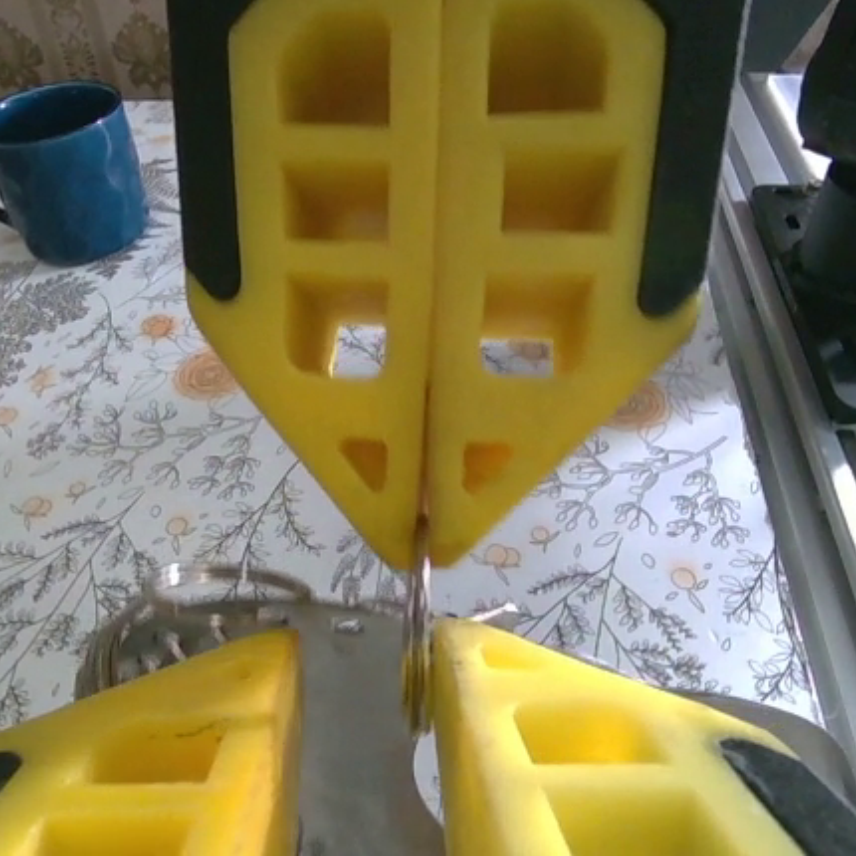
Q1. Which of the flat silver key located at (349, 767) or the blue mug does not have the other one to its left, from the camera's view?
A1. The blue mug.

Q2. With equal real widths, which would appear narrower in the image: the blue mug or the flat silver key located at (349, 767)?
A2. The blue mug.

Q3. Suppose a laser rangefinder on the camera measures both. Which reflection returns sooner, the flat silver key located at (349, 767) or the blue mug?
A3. The flat silver key.

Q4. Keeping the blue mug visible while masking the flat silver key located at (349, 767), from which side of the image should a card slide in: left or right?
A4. Right.

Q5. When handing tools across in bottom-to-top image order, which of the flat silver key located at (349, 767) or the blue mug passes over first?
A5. The flat silver key.

